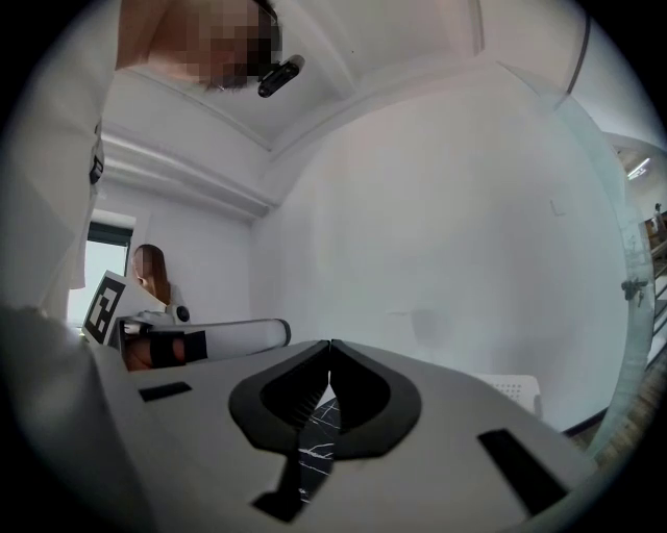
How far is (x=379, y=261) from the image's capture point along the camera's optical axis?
0.841 m

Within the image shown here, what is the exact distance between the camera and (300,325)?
109.2cm

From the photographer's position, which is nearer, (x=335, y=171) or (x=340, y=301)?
(x=340, y=301)

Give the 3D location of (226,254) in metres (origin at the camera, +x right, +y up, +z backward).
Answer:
(-1.022, 0.099, -1.346)

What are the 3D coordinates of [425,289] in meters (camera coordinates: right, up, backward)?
(0.454, -0.124, -0.703)

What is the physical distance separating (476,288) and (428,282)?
23.3cm

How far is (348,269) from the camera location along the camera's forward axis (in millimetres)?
937

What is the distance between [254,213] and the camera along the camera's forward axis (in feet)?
4.701

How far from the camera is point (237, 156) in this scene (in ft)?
4.763

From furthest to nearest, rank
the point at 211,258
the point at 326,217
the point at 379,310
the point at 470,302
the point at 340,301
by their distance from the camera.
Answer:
the point at 211,258 → the point at 326,217 → the point at 340,301 → the point at 379,310 → the point at 470,302

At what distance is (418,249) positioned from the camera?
2.425 ft

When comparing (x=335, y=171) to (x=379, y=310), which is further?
(x=335, y=171)

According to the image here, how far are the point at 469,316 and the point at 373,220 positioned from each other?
71.0 centimetres

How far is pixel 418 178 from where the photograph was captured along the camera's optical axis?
0.757 meters

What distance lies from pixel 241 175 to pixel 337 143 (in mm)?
1134

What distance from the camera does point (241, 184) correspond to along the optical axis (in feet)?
3.410

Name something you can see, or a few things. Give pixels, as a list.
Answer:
- basket (511,392)

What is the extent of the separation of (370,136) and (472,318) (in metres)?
1.281
